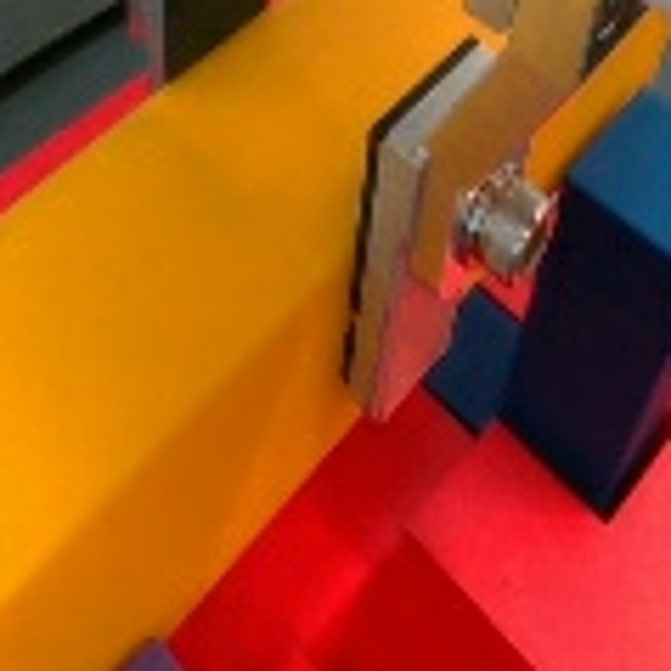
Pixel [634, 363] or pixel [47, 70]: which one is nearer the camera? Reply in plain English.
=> Looks like pixel [634, 363].
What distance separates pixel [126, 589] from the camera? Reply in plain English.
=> It's roughly 10.9 centimeters from the lens.
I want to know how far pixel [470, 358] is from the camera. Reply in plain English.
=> Maybe 24.0 centimeters.
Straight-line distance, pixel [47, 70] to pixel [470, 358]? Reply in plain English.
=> About 21.2 centimeters apart.
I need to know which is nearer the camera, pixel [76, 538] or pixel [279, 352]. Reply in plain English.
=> The nearer one is pixel [76, 538].
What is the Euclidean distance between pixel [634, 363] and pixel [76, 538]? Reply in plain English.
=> Looks like 12.4 centimeters.
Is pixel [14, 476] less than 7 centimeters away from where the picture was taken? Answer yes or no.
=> no
